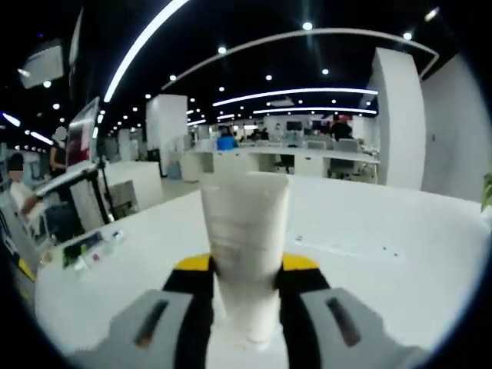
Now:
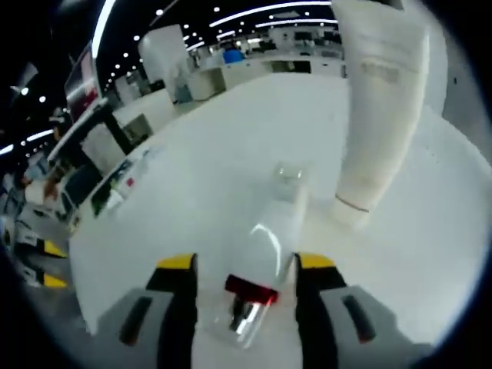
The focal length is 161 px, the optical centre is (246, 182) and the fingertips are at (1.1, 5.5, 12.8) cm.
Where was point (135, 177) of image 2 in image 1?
[100, 255]
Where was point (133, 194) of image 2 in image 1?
[96, 268]
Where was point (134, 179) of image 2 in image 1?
[100, 256]
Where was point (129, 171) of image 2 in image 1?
[97, 247]
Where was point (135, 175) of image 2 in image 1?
[101, 253]
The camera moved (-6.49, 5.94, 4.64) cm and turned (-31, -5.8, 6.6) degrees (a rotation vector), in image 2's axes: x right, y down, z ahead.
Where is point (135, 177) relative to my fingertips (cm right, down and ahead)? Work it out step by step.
In image 1: (100, 255)
Lens distortion: too large to triangulate
Depth by eye ≈ 25.7 cm
Right of the camera ≈ -21.2 cm
Down from the camera ≈ -1.0 cm
From the fingertips = (right, down, depth) - fingertips = (-21.2, -1.0, 25.7) - (1.1, 5.5, 12.8) = (-22.3, -6.5, 12.9) cm
Between the fingers? no
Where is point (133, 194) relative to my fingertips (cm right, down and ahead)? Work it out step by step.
In image 1: (96, 268)
Lens distortion: too large to triangulate
Depth by eye ≈ 23.5 cm
Right of the camera ≈ -20.0 cm
Down from the camera ≈ 2.1 cm
From the fingertips = (right, down, depth) - fingertips = (-20.0, 2.1, 23.5) - (1.1, 5.5, 12.8) = (-21.1, -3.4, 10.7) cm
Between the fingers? no
